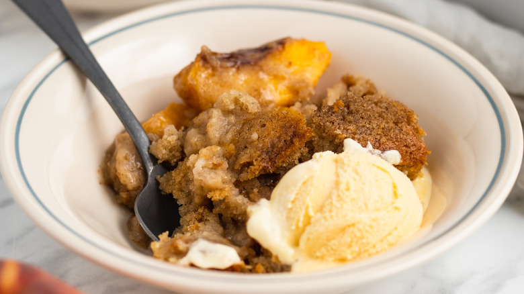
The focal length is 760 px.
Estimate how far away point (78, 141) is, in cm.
28.4
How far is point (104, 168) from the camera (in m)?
0.291
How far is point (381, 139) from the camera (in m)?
0.268
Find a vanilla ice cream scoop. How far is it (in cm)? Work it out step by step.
Position in the image: (336, 210)
Endpoints: (248, 231), (414, 190)
Size in the image = √((414 - 248)² + (231 - 190)²) = 171 px
True size ≈ 5.4 cm
Distance = focal length × true size / size in the image = 760 × 5.4 / 171 = 24.0 cm
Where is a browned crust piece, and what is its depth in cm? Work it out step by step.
Position in the image: (371, 128)
Endpoints: (314, 113), (424, 143)
Size in the image = √((424 - 314)² + (143 - 113)²) = 114 px
True size ≈ 4.1 cm
Distance = focal length × true size / size in the image = 760 × 4.1 / 114 = 27.3 cm
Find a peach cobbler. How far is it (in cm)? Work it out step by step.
Position in the image: (275, 164)
Endpoints: (103, 166), (425, 161)
Size in the image = √((425 - 103)² + (166 - 161)²) = 322 px
True size ≈ 11.2 cm
Distance = focal length × true size / size in the image = 760 × 11.2 / 322 = 26.4 cm
